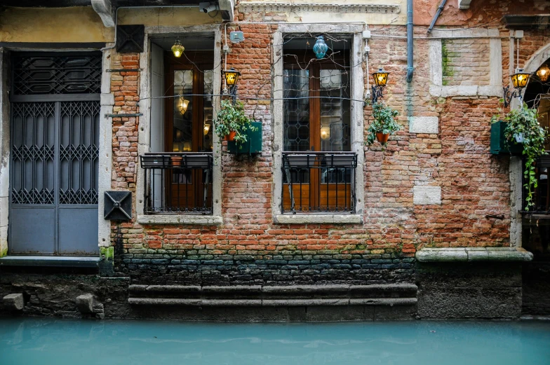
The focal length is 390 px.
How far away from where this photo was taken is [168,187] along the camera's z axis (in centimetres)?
625

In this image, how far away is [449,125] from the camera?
18.7 ft

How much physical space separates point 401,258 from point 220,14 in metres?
4.40

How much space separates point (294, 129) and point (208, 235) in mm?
2116

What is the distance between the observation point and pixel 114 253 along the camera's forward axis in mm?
5758

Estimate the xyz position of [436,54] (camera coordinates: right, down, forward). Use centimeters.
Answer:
(235, -186, 571)

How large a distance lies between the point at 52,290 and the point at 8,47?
370 centimetres

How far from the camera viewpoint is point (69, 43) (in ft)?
19.1

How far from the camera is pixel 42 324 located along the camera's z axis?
5535mm

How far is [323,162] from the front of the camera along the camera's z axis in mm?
5691

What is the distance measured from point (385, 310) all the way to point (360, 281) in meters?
0.53

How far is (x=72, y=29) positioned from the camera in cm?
580

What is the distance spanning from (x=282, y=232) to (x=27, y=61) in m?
4.80

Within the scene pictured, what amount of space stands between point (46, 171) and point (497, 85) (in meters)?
6.89

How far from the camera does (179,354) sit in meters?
4.64

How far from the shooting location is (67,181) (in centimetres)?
606

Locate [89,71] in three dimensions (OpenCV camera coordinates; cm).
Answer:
(-287, -171, 606)

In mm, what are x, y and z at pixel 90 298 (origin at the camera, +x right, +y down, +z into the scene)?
(-2663, 1674, 5672)
